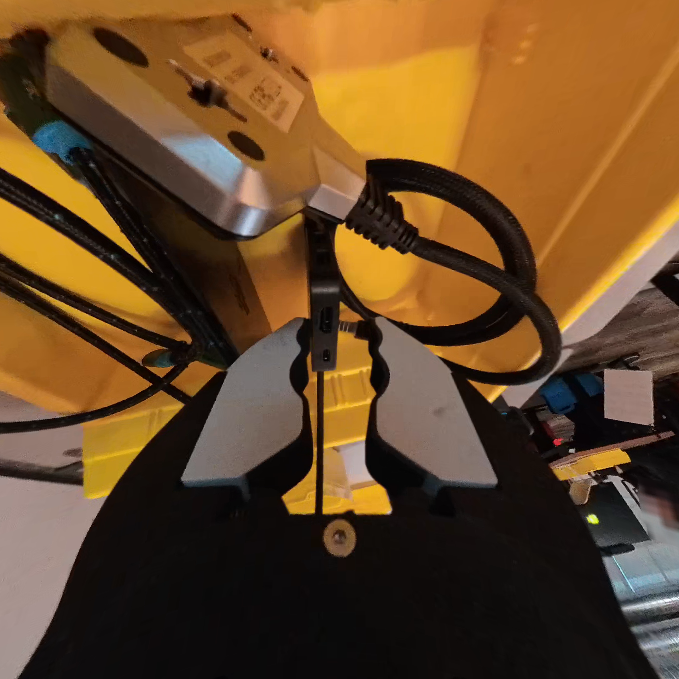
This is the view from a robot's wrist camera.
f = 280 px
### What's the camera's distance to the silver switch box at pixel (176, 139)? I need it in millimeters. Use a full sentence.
The distance from the camera to the silver switch box at pixel (176, 139) is 49 millimeters.

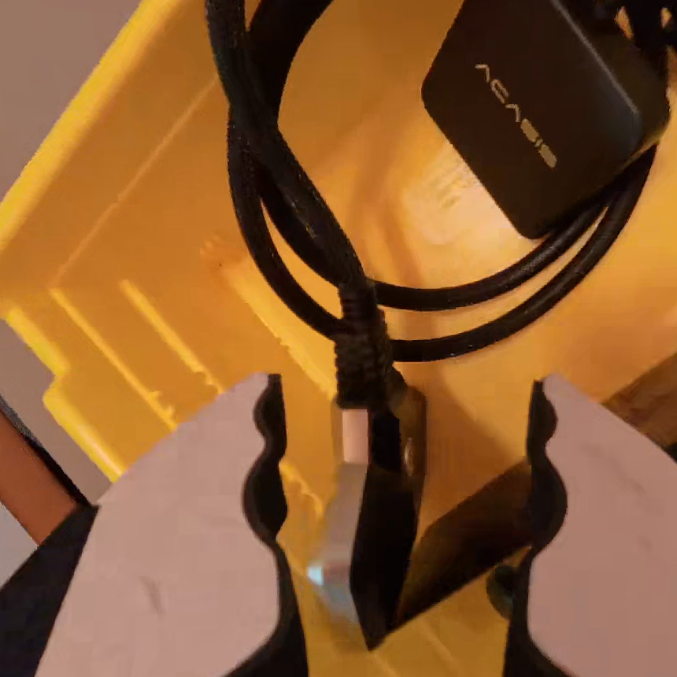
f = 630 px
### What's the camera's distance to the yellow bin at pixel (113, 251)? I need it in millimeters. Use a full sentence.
The distance from the camera to the yellow bin at pixel (113, 251) is 199 millimeters.

